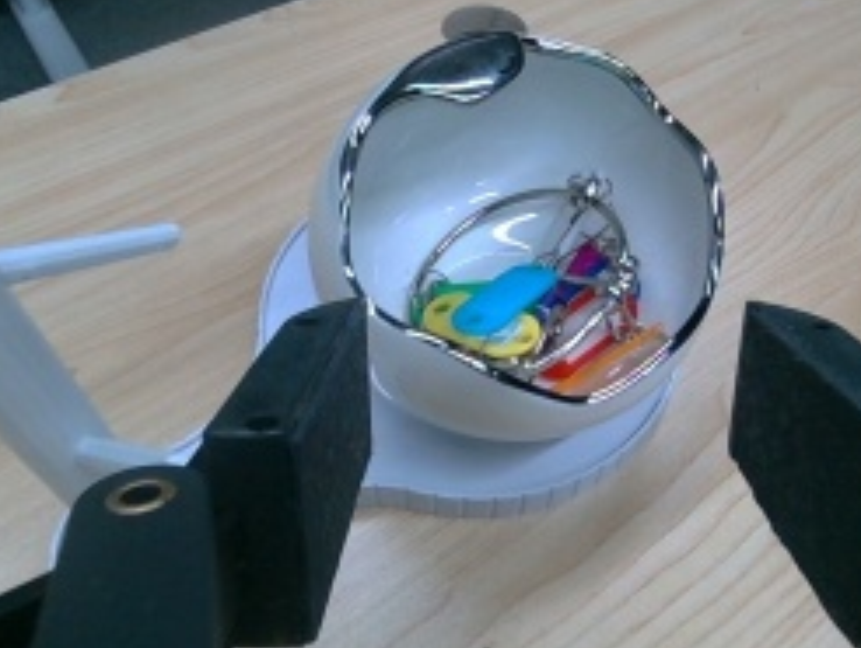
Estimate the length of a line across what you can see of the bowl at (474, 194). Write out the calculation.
Physical span: about 13.7 cm
Opposite edges: (424, 419), (607, 53)
Span in pixels = sqrt((607 - 424)^2 + (419 - 53)^2) = 409 px
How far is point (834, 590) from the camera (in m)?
0.081
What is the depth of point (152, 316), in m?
0.311
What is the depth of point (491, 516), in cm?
26.8
